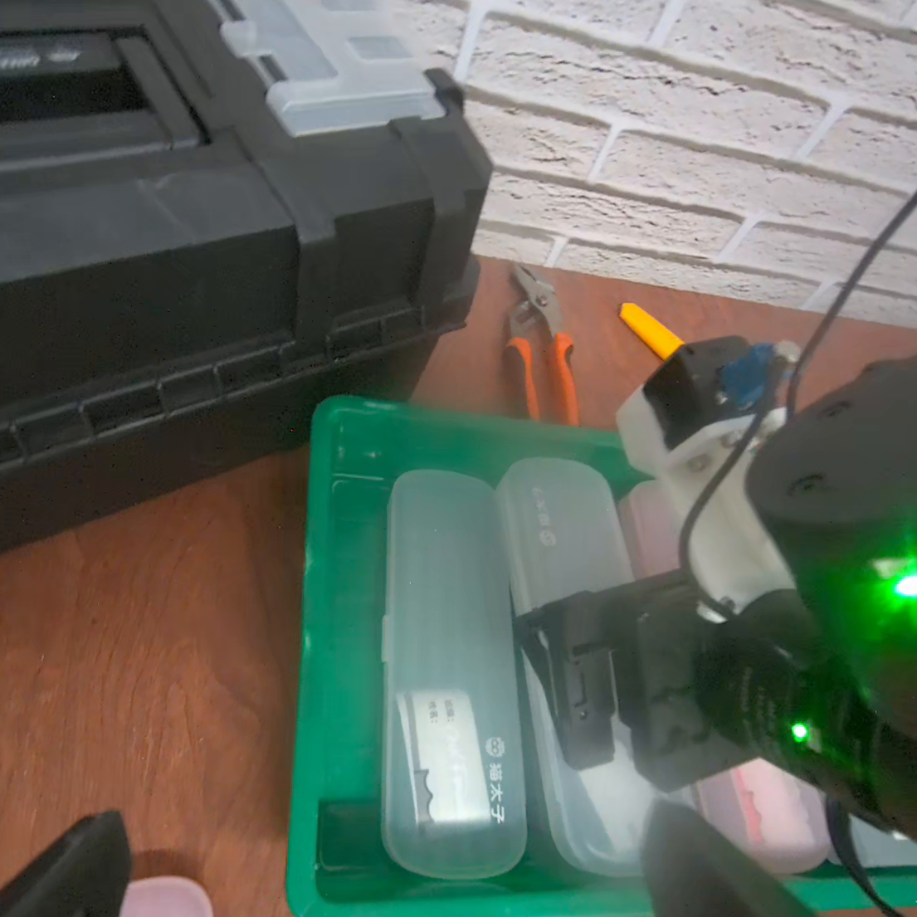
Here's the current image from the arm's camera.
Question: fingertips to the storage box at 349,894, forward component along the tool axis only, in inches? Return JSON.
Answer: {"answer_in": 3.2}

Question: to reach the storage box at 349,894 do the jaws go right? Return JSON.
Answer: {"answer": false}

